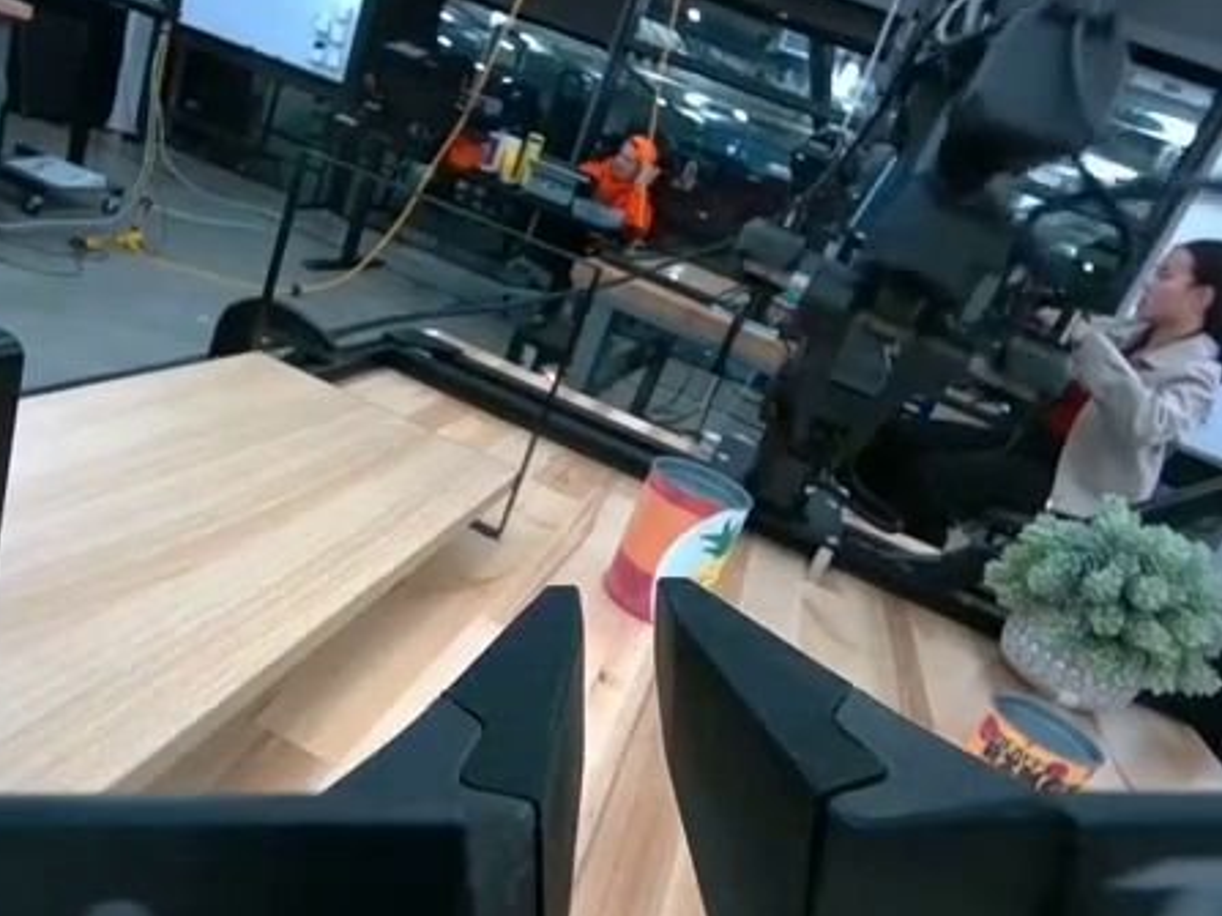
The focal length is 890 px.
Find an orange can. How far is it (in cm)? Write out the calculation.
Location: (693, 509)
Edges: (645, 620), (710, 469)
Size in pixels = √((710 - 645)² + (620 - 469)²) = 164 px
Physical size ≈ 10.0 cm
Distance = focal length × physical size / size in pixels = 890 × 10.0 / 164 = 54.3 cm
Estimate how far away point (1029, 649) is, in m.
0.633
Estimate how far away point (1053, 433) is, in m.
2.048
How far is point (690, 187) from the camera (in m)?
3.523
